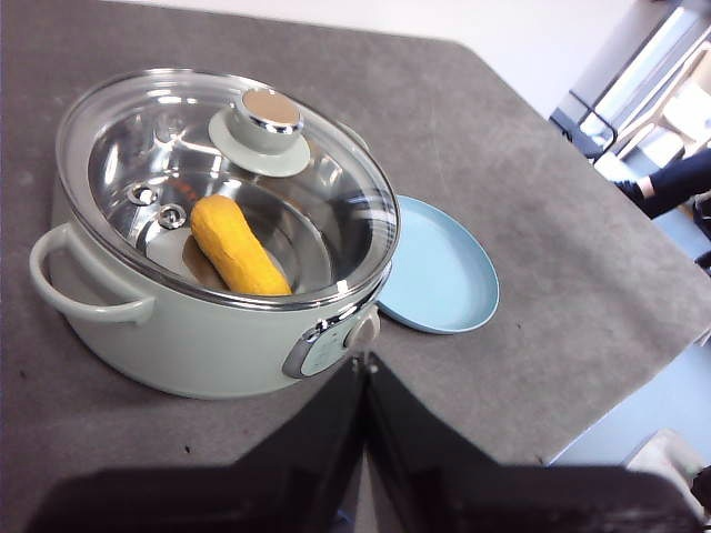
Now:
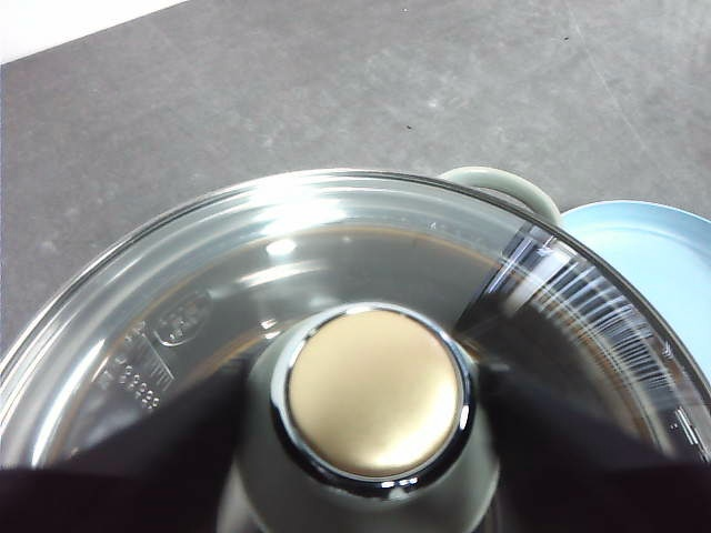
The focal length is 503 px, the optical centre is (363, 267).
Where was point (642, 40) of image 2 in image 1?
[468, 143]
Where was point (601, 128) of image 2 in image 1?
[426, 173]
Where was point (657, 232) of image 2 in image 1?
[434, 226]
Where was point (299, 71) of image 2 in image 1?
[253, 76]
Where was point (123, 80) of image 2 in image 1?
[132, 34]
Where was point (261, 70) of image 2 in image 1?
[228, 65]
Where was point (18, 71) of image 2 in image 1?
[57, 0]
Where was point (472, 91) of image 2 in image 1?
[358, 128]
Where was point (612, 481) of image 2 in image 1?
on the gripper
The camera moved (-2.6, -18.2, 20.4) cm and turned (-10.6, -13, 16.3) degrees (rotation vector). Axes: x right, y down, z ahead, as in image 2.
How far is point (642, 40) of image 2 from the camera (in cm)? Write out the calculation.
Match in image 1: (468, 143)
Lens distortion: small
With the camera's turn undone = (468, 143) rotated by (10.6, 13, -16.3) degrees = (546, -21)
Parallax in x = 546 - 642 = -96 px
Pixels from centre = 546 - 363 = 183 px
Depth = (focal length × move right - pixels from centre × move ahead) / parallax = (503 × (-2.6) - 183 × 20.4) / (-96) = (-1307.8 - 3733.2) / (-96) = -5041 / (-96) = 52.5 cm
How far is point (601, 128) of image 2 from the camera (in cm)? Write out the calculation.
Match in image 1: (426, 173)
Lens distortion: small
With the camera's turn undone = (426, 173) rotated by (10.6, 13, -16.3) degrees = (506, 32)
Parallax in y = 32 - 128 = -96 px
Pixels from centre = 32 - 267 = -235 px
Depth = (focal length × move down - pixels from centre × move ahead) / parallax = (503 × (-18.2) - (-235) × 20.4) / (-96) = (-9154.6 - (-4794)) / (-96) = -4360.6 / (-96) = 45.4 cm
